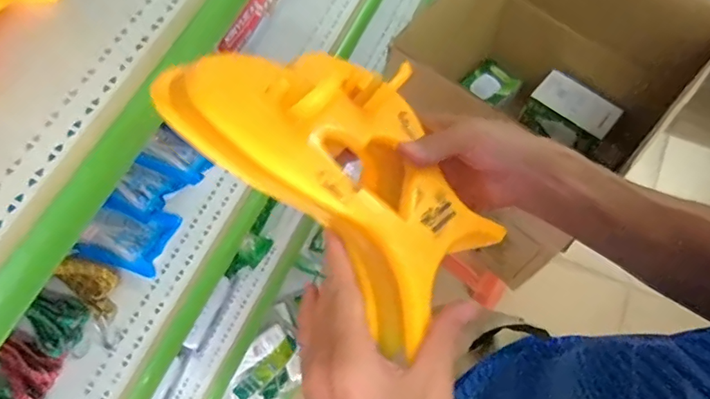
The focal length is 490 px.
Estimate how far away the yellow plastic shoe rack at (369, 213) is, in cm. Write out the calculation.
Endpoints: (163, 72), (420, 345)
Real size ~ 27.6 cm
Apparent size = sqrt((420 - 163)**2 + (345 - 72)**2) = 375 px
Depth = focal length * real size / apparent size = 490 * 27.6 / 375 = 36.1 cm
